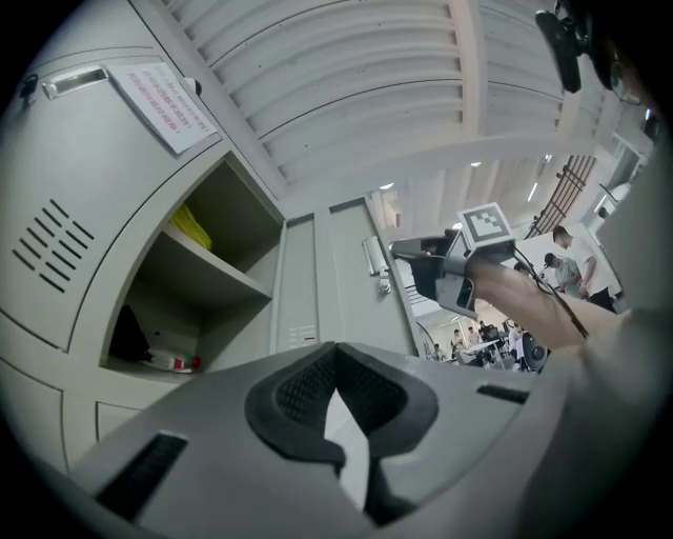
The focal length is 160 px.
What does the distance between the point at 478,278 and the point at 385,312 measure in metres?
0.16

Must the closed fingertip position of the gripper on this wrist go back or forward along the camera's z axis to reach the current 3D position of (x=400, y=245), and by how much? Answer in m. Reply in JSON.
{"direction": "forward", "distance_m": 0.148}

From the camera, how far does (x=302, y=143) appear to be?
3.681 feet

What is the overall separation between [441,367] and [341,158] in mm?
1574

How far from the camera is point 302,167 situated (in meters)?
1.30

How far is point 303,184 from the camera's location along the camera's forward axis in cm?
133.3

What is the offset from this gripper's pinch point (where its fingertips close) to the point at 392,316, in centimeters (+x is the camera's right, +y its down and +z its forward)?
(9.7, 3.7, 16.0)

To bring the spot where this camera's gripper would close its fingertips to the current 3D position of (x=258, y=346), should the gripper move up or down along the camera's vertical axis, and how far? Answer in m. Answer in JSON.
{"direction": "down", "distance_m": 0.136}

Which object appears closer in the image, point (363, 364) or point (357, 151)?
point (363, 364)

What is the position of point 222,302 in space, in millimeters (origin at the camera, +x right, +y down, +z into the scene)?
(-322, 104, 396)

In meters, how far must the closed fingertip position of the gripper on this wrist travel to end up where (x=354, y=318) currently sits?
0.18

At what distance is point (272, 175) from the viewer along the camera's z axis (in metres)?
1.17

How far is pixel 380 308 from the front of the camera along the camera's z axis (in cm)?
28.4

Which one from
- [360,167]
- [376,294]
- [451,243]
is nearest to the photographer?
[451,243]

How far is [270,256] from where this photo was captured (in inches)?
18.42

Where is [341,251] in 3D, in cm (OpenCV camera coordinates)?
(1.6, -3.7, 38.1)

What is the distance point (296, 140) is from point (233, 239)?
3.695ft

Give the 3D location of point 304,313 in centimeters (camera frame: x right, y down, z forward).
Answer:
(-6.0, 9.3, 30.7)

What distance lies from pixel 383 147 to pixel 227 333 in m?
1.67

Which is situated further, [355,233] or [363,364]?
[355,233]

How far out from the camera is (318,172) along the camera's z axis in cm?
135.0

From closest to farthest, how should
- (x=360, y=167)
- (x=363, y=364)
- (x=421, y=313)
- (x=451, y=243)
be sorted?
(x=363, y=364) → (x=451, y=243) → (x=360, y=167) → (x=421, y=313)

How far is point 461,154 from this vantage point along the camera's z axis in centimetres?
99.3

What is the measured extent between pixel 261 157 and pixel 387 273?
132.9 centimetres

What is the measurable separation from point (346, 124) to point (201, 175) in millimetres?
1328

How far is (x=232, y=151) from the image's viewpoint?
282 millimetres

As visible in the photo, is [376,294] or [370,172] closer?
[376,294]
